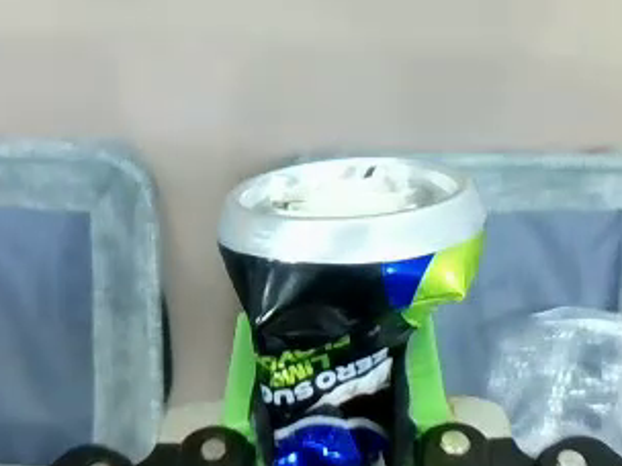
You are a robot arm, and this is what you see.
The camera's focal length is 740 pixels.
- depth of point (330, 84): 445 mm
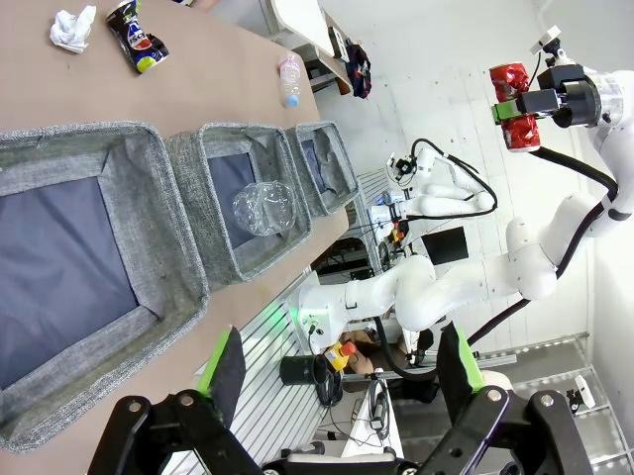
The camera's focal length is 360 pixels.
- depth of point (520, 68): 388 mm
